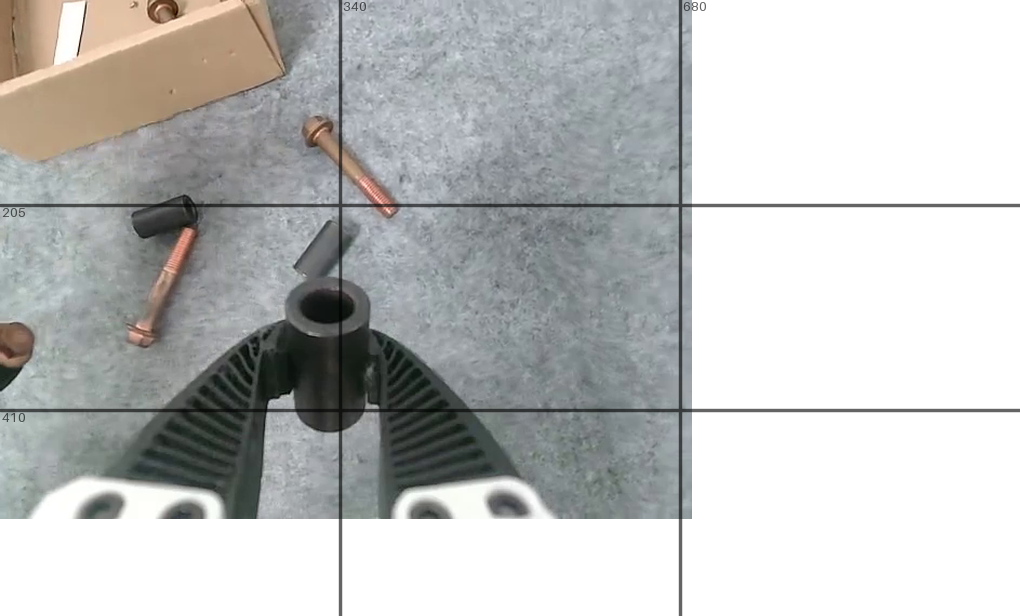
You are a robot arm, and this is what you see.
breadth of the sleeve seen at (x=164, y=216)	1.8 cm
